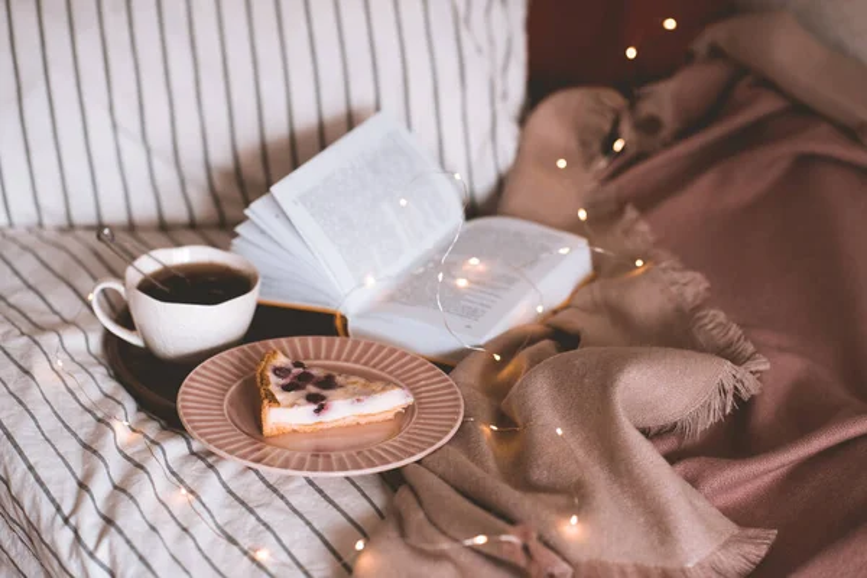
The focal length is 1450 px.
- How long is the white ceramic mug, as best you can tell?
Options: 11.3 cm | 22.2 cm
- 11.3 cm
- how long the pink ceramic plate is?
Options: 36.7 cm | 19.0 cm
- 19.0 cm
